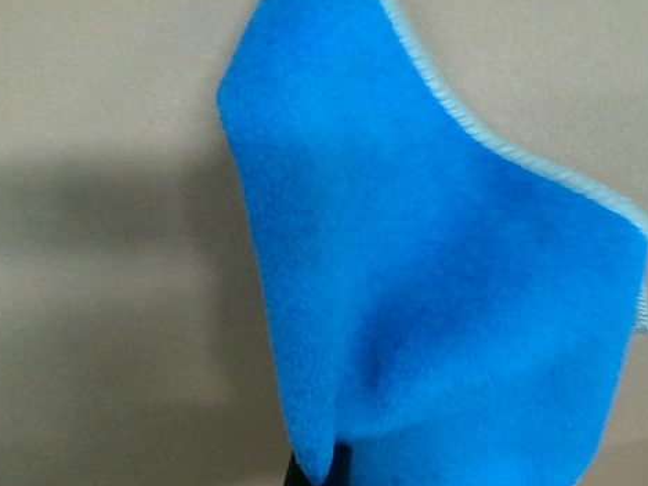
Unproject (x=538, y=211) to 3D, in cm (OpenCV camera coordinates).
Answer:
(7.6, -1.1, 18.7)

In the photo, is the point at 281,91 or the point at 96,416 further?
the point at 96,416

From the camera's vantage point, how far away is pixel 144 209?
180mm

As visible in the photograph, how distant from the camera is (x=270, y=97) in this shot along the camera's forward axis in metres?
0.16

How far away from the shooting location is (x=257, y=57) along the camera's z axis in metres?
0.17

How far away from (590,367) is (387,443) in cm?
8.2

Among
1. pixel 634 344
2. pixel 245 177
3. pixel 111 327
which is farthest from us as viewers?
pixel 634 344

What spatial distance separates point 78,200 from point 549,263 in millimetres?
160

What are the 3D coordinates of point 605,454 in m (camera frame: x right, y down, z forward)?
(0.118, 0.089, 0.210)

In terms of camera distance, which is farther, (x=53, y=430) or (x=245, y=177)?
(x=53, y=430)

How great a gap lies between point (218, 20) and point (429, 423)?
148mm

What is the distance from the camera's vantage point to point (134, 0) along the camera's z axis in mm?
173

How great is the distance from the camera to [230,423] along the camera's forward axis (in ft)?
0.63

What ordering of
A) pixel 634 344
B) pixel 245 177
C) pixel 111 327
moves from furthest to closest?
pixel 634 344
pixel 111 327
pixel 245 177

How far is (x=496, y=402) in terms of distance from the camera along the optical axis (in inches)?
7.15

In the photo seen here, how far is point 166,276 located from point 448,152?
105mm

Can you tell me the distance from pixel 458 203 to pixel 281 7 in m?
0.09

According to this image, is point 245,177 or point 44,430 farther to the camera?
point 44,430

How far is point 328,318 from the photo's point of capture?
160mm

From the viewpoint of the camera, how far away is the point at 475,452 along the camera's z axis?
0.593 ft

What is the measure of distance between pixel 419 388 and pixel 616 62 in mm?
138

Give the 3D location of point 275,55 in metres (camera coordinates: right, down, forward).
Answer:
(-0.014, -0.056, 0.164)

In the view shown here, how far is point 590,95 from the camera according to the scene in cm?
19.2
